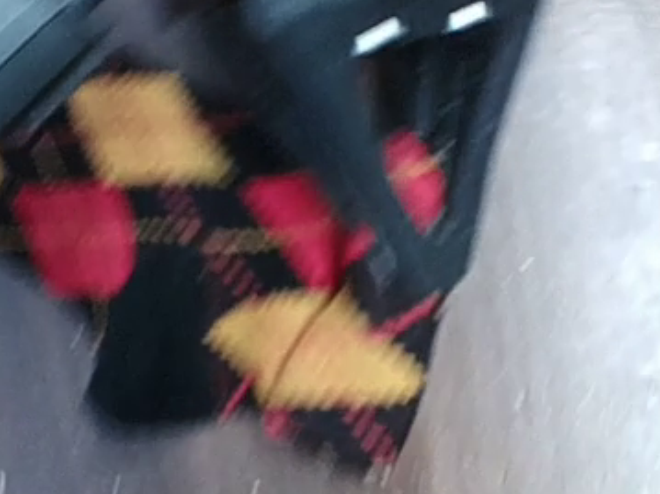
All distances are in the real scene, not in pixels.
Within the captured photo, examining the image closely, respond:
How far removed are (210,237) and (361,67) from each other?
77 mm

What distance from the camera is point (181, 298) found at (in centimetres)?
16.6

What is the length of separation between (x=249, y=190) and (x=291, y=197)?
0.01m

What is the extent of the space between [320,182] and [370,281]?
0.03 metres

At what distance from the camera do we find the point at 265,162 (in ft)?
0.54

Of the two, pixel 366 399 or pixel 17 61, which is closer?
pixel 17 61

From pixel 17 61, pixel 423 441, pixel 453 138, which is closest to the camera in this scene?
pixel 17 61

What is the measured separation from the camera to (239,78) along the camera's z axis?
4.72 inches

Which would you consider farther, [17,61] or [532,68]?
[532,68]

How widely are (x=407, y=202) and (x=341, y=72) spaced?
0.114 ft

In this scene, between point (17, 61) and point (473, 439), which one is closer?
point (17, 61)

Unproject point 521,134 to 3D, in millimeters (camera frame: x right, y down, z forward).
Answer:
(52, -31, 161)

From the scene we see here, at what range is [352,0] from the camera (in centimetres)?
9.6

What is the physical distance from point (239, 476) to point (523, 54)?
0.13 meters

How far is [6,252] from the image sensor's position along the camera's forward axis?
183 millimetres

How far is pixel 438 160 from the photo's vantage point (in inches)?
5.43

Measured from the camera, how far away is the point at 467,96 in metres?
0.13

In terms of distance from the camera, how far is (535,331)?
0.505 ft

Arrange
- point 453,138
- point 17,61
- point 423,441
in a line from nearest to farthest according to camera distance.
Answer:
point 17,61
point 453,138
point 423,441

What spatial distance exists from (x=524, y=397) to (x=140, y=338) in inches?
4.16

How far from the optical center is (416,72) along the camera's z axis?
5.52 inches

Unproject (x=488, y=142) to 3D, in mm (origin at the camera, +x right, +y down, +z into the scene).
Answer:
(34, -23, 130)

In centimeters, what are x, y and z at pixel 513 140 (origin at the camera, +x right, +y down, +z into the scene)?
(5.0, -2.9, 16.1)
